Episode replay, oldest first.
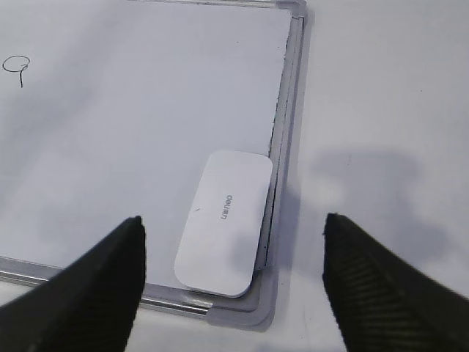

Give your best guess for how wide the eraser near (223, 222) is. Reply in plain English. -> Something like 67 mm.
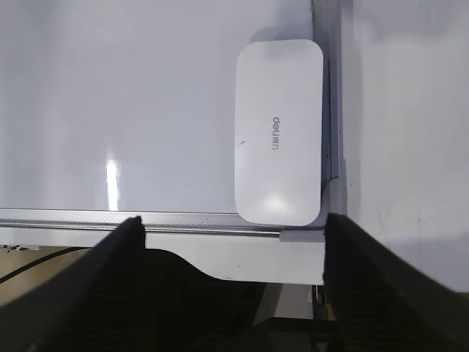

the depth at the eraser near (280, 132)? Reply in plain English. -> The camera is 280 mm from the eraser near (280, 132).
